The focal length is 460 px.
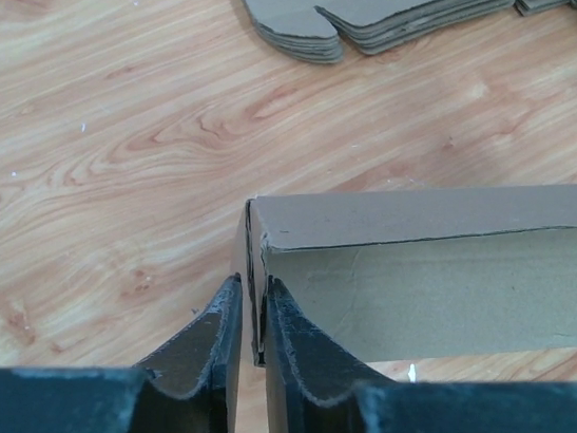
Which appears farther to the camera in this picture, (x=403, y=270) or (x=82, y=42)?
(x=82, y=42)

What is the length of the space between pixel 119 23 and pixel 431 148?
0.289 m

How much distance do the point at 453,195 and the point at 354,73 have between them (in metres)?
0.253

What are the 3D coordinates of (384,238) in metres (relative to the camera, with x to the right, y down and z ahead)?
(0.031, 0.007, 0.150)

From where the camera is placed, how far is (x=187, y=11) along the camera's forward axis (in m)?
0.403

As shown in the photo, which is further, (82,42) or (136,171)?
(82,42)

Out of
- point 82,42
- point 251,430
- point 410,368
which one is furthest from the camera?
point 82,42

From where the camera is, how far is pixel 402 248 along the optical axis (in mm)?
171

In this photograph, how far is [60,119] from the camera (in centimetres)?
35.8

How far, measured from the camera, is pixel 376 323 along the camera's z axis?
6.63 inches

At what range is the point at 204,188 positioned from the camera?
0.360 meters

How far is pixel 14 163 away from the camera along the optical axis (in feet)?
1.125

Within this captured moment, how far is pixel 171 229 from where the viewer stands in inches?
13.63

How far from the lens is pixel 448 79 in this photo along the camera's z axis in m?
0.422

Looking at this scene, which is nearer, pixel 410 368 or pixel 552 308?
pixel 552 308

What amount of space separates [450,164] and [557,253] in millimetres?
230

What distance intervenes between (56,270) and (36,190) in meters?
0.066

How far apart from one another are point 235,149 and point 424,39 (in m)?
0.206

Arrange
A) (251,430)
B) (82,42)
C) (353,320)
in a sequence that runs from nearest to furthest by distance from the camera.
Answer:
(251,430) < (353,320) < (82,42)

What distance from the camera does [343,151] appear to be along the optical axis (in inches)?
15.20

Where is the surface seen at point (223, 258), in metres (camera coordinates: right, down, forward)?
(-0.050, 0.032, 0.346)

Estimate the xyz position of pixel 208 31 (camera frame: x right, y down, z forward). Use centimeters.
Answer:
(-7.1, -16.2, 40.1)

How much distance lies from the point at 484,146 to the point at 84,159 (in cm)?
33.5
